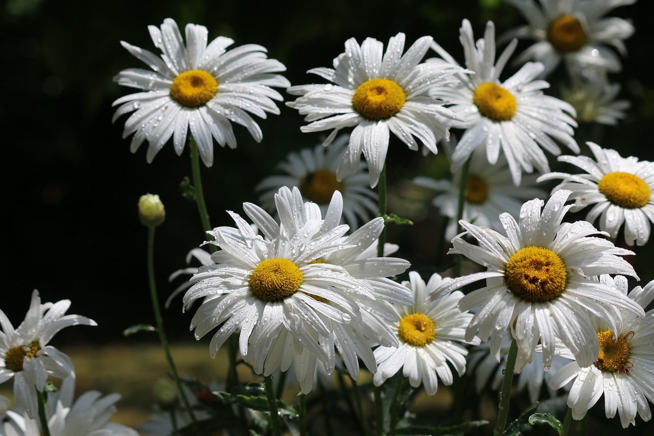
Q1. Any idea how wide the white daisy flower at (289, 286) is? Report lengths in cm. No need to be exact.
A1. 8 centimetres

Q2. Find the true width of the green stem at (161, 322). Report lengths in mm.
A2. 3 millimetres

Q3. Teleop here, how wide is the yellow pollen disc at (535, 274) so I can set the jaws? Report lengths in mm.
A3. 23 millimetres

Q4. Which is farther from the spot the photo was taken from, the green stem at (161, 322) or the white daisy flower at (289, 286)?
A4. The green stem

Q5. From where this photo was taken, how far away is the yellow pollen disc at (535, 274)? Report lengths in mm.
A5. 375 millimetres

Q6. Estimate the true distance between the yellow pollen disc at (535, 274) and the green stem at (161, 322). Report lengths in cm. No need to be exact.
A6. 19 centimetres

